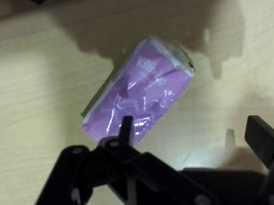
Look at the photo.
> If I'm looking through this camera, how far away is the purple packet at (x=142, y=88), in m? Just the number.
0.19
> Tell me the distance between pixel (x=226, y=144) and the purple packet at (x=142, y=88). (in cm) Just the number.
11
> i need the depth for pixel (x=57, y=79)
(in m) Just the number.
0.22
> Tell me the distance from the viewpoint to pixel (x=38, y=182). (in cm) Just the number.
25
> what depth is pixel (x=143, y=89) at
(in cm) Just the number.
19
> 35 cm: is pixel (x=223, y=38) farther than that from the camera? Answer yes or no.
No
